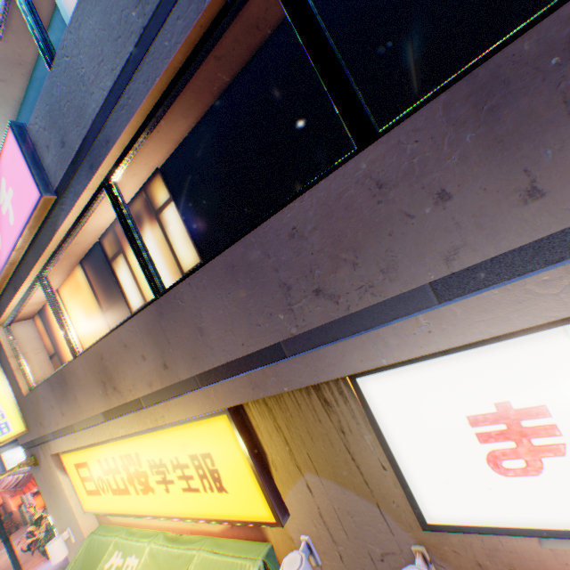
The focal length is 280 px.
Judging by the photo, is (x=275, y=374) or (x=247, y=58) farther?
(x=247, y=58)

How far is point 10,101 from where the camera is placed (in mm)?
5012

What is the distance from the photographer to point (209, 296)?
2.77m

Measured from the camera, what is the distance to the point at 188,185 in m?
3.51

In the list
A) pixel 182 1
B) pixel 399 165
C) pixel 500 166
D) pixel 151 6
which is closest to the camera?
pixel 500 166

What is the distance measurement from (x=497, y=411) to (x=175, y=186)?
3.88 m

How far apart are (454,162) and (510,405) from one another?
1533mm

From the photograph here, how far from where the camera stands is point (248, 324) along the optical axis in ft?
8.52

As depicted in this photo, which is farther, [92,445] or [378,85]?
[92,445]

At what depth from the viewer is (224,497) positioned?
11.5 feet

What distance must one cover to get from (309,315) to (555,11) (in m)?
2.11

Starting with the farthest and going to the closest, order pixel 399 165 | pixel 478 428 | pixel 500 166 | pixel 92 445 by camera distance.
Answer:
pixel 92 445 → pixel 478 428 → pixel 399 165 → pixel 500 166

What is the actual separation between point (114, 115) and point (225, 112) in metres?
1.14

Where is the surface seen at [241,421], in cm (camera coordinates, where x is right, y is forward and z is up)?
(-49, 321, -154)

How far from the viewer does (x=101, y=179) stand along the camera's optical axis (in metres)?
3.42

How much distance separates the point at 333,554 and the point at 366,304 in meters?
2.88

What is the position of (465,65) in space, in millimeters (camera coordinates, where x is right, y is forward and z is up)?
(1265, 1999, 1540)

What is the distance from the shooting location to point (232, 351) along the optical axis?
276 centimetres

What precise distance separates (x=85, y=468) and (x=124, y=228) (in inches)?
203

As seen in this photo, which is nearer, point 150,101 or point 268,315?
point 268,315

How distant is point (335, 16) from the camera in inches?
92.3

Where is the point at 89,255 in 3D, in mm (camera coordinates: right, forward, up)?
(-3365, 4906, 514)

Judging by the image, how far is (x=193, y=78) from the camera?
2.71m
